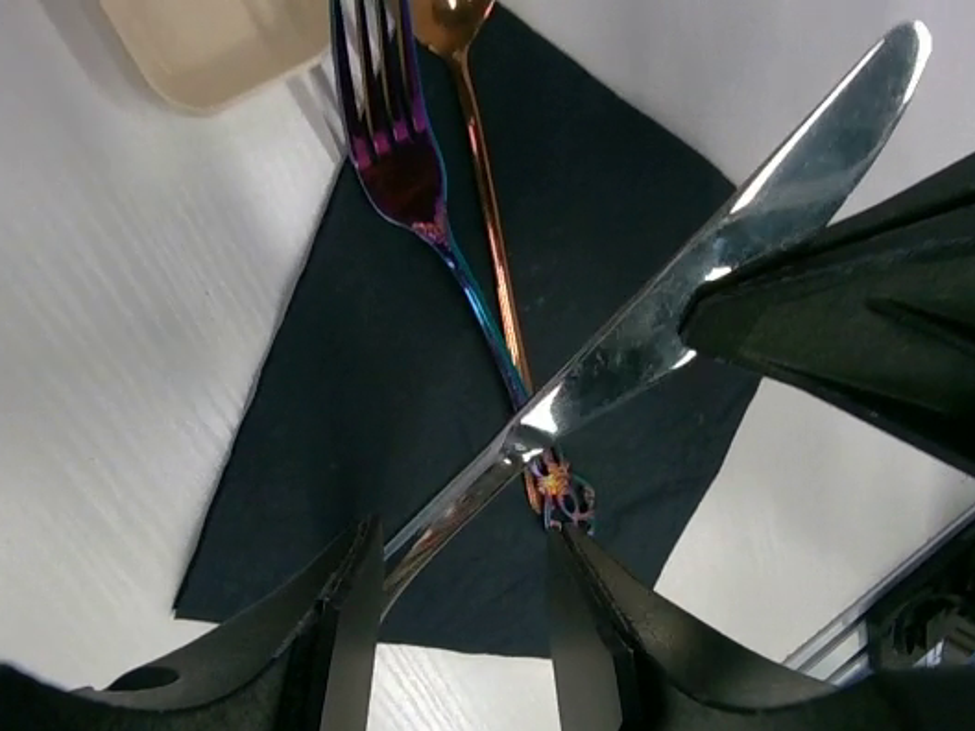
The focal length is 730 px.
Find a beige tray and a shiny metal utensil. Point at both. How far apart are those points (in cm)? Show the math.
Beige tray: pixel (204, 54), depth: about 16.9 cm
Shiny metal utensil: pixel (811, 174), depth: about 14.3 cm
Difference across the image: about 13.6 cm
Depth difference = 16.9 - 14.3 = 2.6 cm
Total distance = sqrt(difference across the image^2 + depth difference^2) = sqrt(13.6^2 + 2.6^2) = 13.8 cm
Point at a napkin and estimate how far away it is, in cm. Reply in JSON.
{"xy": [379, 395], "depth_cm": 22.3}
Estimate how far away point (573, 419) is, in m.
0.168
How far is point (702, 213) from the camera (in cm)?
25.8
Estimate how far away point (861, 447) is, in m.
0.368
